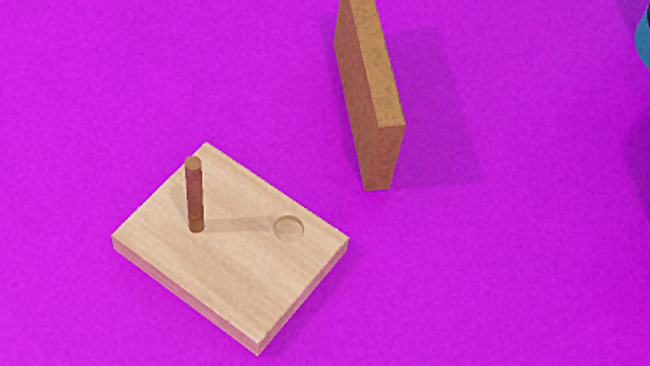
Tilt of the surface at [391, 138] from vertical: 0 deg
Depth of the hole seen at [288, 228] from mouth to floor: 3 mm
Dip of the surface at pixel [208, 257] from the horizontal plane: 0 deg
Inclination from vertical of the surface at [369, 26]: 90 deg
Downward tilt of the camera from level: 56 deg
